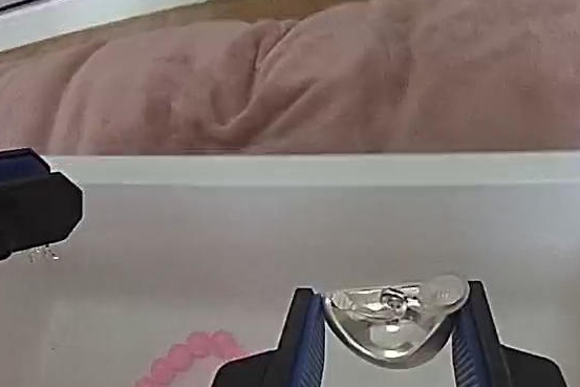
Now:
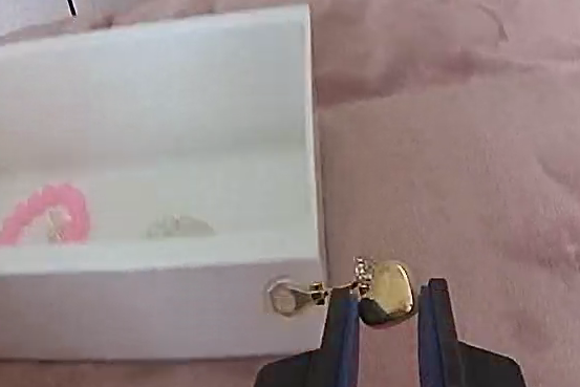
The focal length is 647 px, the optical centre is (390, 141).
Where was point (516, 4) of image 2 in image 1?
out of view
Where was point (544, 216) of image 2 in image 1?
out of view
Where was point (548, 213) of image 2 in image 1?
out of view
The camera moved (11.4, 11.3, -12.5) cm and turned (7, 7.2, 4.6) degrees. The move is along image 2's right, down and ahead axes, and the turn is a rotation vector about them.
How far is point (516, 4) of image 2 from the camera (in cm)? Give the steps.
In image 1: out of view, so can't triangulate
Depth by eye ≈ 57.5 cm
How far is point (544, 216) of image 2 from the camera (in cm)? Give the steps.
In image 1: out of view, so can't triangulate
Depth by eye ≈ 39.4 cm
